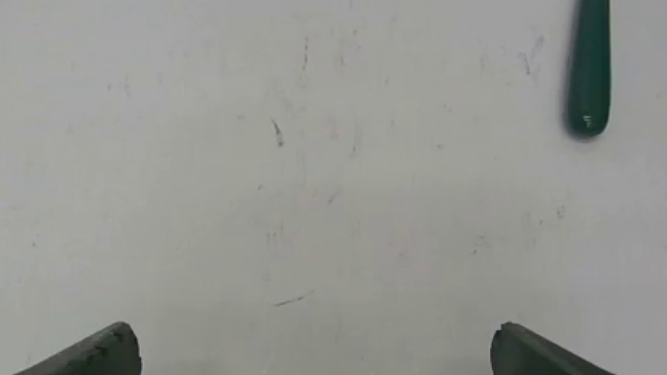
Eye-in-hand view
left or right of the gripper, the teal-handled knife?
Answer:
Right
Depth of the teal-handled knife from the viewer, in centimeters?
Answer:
21 centimetres
